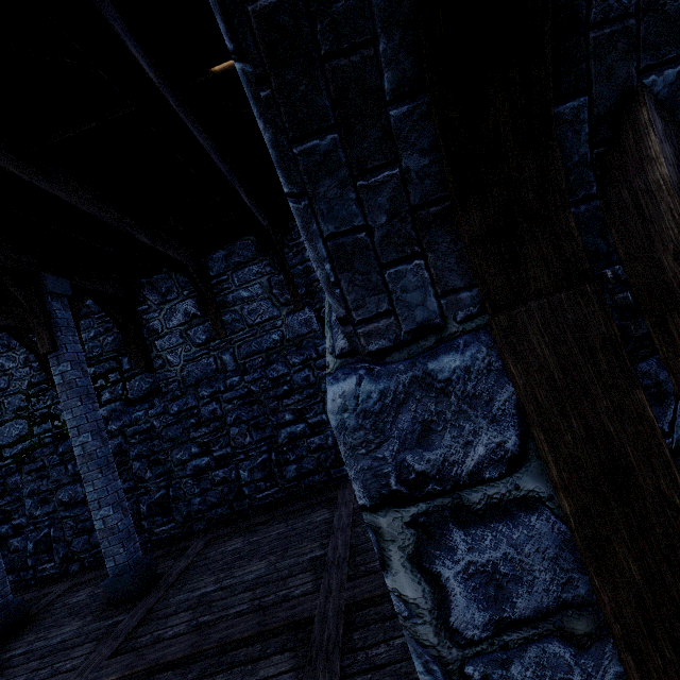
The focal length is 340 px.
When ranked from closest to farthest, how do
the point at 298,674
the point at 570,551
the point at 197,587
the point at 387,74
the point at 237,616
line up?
the point at 387,74
the point at 570,551
the point at 298,674
the point at 237,616
the point at 197,587

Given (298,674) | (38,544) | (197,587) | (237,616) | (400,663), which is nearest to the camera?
(400,663)

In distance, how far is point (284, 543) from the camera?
5348 mm

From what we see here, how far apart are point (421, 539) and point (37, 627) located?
7735 millimetres

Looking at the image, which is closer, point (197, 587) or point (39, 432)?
point (197, 587)

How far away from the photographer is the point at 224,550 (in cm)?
586

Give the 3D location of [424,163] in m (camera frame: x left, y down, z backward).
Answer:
(-0.30, -0.62, -1.20)

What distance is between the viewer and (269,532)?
5949 millimetres

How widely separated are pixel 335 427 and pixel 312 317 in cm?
657

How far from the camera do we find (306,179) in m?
1.18

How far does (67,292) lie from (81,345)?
3.17 ft

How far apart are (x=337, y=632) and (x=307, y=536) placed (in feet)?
7.51

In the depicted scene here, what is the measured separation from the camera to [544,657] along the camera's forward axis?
1.21m

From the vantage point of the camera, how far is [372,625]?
310cm

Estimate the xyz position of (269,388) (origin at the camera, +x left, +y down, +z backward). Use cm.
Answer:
(157, 107, -754)

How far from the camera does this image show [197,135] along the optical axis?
4.09 meters

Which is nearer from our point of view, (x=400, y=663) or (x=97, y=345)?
(x=400, y=663)

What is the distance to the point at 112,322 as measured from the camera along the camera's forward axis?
834cm

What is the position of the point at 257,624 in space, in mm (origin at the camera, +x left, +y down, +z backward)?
(877, 3027, -3621)

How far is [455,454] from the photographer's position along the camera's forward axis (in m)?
1.27

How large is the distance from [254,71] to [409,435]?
1293mm

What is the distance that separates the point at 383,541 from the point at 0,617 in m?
8.00

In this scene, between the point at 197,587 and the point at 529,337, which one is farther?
the point at 197,587
